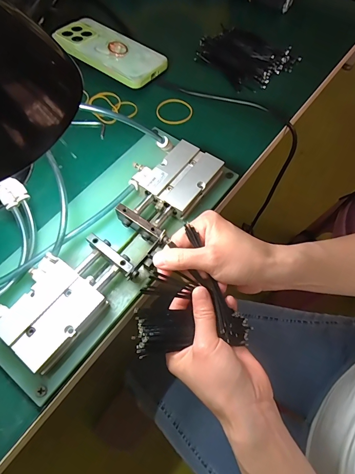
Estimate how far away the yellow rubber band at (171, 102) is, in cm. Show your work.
Opposite edges: (155, 111), (193, 111)
Actual size ≈ 4.8 cm
Size in the image = 193 - 155 = 38 px
Focal length ≈ 310 px
Depth = focal length · actual size / size in the image = 310 · 4.8 / 38 = 39.2 cm
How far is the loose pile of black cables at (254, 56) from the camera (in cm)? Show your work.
Opposite edges: (199, 40), (290, 72)
Actual size ≈ 13.3 cm
Size in the image = √((290 - 199)² + (72 - 40)²) = 96 px
Depth = focal length · actual size / size in the image = 310 · 13.3 / 96 = 42.9 cm
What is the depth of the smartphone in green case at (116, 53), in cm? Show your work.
Opposite edges: (59, 28), (156, 77)
Actual size ≈ 14.8 cm
Size in the image = √((156 - 59)² + (77 - 28)²) = 109 px
Depth = focal length · actual size / size in the image = 310 · 14.8 / 109 = 42.1 cm
